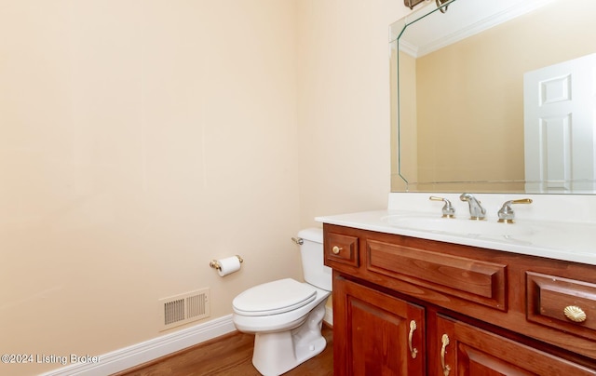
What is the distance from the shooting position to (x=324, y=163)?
1.92 m

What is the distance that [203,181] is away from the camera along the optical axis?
1743 mm

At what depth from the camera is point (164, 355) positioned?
1593 millimetres

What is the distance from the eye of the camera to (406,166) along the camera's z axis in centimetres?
147

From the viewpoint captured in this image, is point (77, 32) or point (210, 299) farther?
point (210, 299)

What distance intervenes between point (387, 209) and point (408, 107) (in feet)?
1.87

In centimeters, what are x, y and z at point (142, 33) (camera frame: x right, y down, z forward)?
(-89, -89, 155)

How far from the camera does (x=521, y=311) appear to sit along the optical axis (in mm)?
632

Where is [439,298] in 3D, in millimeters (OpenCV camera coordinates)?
(414, 324, 794)

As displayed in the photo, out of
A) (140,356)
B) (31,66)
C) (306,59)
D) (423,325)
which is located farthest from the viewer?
(306,59)

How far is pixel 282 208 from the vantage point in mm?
2094

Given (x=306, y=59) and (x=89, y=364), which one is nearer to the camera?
(x=89, y=364)

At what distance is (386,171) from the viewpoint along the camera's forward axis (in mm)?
1521

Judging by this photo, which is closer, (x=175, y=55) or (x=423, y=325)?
(x=423, y=325)

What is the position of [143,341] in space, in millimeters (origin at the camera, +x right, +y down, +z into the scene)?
(-883, 877, 1550)

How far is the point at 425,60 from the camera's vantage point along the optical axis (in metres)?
1.44

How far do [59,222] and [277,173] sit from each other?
4.24ft

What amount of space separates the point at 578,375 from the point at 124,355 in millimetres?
1872

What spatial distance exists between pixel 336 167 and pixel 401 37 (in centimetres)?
83

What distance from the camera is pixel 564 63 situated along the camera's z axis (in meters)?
1.00

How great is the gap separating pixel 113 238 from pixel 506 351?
5.66 ft

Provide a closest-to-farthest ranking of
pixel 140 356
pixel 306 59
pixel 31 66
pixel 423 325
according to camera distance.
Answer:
pixel 423 325 < pixel 31 66 < pixel 140 356 < pixel 306 59

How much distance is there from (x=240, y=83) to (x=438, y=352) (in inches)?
71.7
